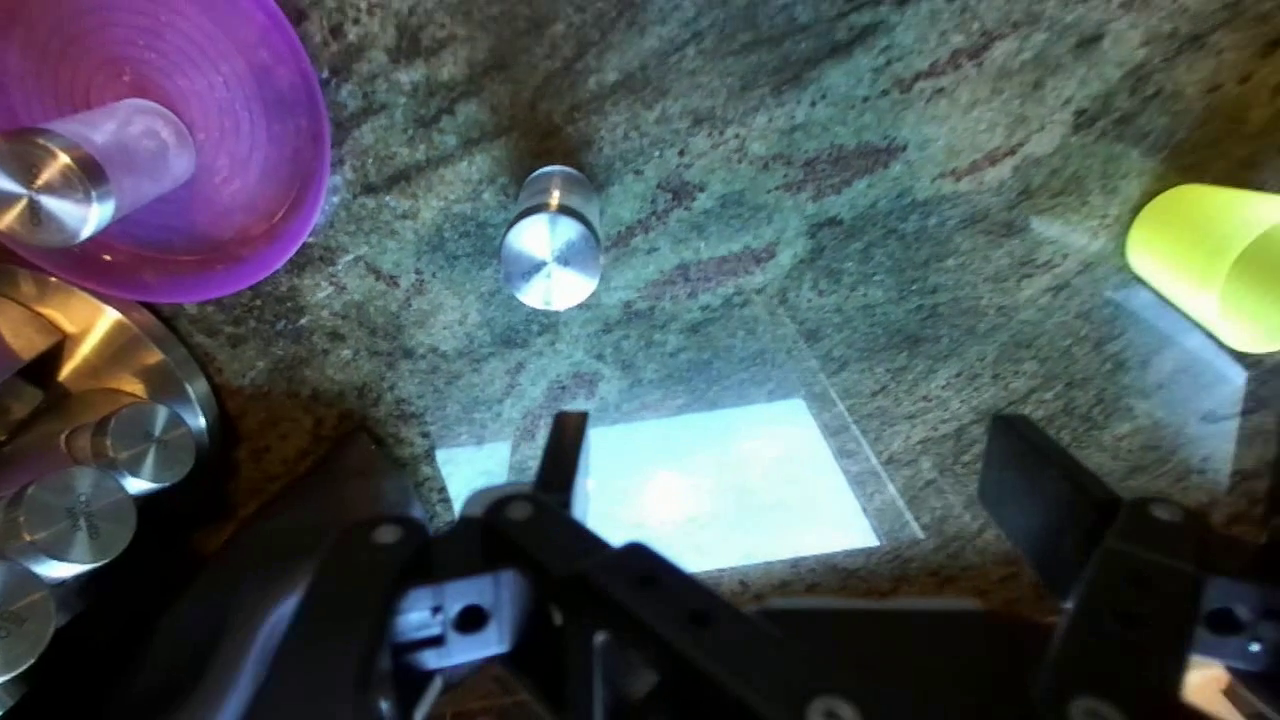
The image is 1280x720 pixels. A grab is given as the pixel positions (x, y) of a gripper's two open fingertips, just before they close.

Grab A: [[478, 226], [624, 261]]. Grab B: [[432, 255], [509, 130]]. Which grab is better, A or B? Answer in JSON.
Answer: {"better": "A", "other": "misses"}

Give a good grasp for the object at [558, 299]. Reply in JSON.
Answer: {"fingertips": [[481, 235], [622, 251]]}

